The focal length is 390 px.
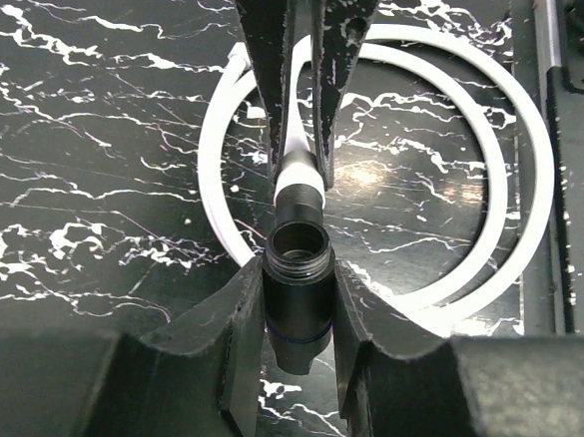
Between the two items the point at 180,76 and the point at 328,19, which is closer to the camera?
the point at 328,19

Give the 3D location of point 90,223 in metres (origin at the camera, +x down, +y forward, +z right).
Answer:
(0.005, 0.326, -0.167)

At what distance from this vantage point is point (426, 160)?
36.1 cm

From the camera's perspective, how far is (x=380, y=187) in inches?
13.76

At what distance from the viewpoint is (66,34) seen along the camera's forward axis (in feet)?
1.282

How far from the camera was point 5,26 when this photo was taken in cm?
39.1

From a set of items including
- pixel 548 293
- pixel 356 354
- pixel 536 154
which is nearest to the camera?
pixel 356 354

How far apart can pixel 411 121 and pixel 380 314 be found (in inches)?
12.62

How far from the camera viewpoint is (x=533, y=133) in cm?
36.1

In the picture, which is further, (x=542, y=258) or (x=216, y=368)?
(x=542, y=258)

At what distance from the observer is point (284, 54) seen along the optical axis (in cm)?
13.4

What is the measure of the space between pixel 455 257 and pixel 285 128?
233 mm

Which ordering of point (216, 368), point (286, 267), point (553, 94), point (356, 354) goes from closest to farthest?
point (216, 368), point (356, 354), point (286, 267), point (553, 94)

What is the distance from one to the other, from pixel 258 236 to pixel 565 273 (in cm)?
27.0

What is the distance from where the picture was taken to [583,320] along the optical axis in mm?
315

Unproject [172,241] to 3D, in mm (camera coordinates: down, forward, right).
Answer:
(19, 324, -99)

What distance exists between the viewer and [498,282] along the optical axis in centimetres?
30.9

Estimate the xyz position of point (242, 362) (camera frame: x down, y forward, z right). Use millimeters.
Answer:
(30, 81, -10)

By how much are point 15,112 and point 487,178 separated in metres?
0.439

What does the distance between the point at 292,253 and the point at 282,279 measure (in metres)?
0.016

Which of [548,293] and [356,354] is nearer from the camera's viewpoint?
[356,354]

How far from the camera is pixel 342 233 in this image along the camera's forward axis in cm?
33.3

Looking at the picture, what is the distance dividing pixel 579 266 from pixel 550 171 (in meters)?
0.089
